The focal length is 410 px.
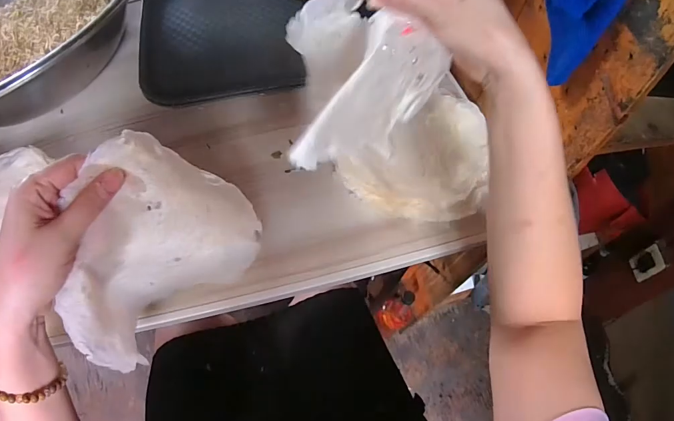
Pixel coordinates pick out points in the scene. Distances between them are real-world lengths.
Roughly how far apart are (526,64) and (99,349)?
13.76 inches

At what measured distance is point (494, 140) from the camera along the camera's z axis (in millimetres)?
291

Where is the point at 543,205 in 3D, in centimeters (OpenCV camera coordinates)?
(15.4, -0.5, 27.7)

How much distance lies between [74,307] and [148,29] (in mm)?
499

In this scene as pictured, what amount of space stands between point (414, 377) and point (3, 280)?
3.505ft

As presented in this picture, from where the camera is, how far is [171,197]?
26.6cm

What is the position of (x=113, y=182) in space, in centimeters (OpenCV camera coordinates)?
(-14.1, -1.9, 23.1)

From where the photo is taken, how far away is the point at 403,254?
42.4 cm

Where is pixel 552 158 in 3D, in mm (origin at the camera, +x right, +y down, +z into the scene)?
(156, -40, 266)

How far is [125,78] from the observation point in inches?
19.16

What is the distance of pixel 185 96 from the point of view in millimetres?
484

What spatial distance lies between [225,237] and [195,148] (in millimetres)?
184

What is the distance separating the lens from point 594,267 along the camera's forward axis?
107.6cm

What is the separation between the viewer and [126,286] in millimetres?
275

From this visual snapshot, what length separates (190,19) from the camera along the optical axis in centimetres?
57.3

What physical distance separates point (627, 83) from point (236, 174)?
1.383ft

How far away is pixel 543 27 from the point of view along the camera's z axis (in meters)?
0.382

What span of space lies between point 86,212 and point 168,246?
76mm
